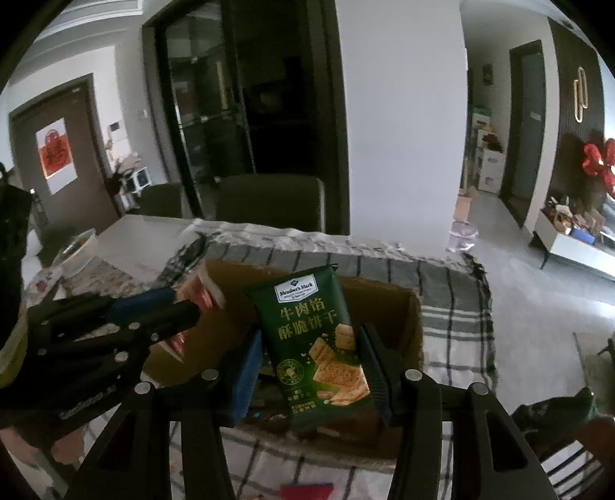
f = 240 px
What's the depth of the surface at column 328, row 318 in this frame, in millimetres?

It's 109mm away.

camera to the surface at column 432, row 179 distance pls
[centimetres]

It's 105.1cm away.

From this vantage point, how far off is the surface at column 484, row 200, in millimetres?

Around 2278mm.

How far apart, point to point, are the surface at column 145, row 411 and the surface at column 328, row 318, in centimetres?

Around 8.8cm.

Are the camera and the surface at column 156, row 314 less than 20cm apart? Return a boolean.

True

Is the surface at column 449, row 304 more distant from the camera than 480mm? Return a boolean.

False

